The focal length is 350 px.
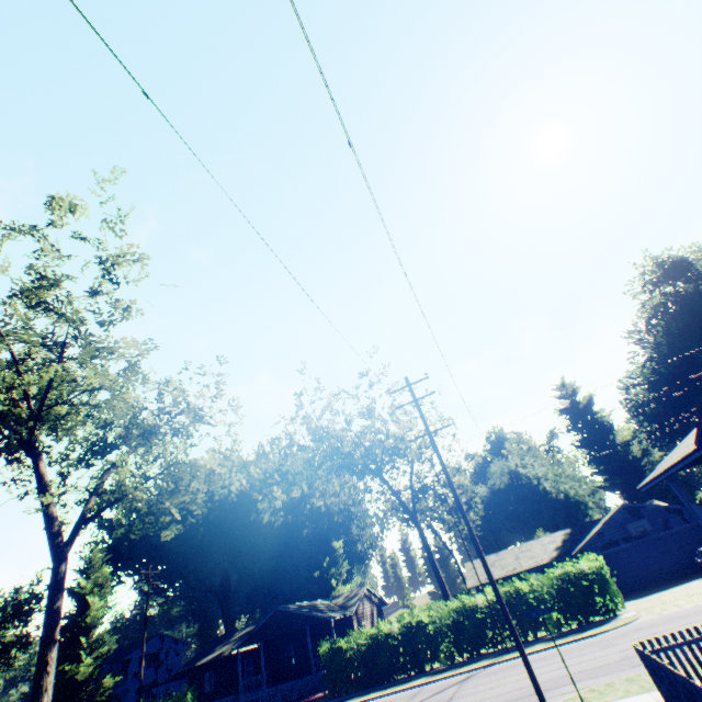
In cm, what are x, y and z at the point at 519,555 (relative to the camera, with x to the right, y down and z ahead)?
(1787, 2171, 3725)

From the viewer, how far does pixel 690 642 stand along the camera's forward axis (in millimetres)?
8977

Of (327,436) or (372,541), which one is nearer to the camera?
(327,436)

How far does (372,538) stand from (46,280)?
72.3 metres

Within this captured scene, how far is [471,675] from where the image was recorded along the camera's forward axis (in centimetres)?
1822

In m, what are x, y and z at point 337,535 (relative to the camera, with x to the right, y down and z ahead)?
(-2.61, 35.18, 66.81)

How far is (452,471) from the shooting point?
42500 mm

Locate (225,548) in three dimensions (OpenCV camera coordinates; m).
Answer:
(-21.28, 33.54, 59.47)

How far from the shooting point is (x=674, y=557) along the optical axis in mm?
27922

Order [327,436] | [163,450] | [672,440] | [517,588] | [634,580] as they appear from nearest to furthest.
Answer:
[163,450] < [517,588] < [634,580] < [327,436] < [672,440]

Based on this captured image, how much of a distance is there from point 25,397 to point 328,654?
2597 centimetres

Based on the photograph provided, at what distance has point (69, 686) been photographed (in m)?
35.1

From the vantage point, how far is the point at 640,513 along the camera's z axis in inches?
1179

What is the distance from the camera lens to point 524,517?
6009 centimetres

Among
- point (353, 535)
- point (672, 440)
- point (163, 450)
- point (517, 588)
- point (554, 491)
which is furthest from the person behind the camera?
point (353, 535)

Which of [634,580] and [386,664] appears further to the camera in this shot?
[634,580]

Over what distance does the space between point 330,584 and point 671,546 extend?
45.4 meters

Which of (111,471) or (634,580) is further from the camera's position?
(634,580)

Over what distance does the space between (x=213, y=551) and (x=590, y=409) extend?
194 feet

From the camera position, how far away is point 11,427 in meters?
13.1

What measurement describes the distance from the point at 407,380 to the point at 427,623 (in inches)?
727

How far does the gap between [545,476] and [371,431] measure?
45.2m

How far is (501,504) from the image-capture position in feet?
207
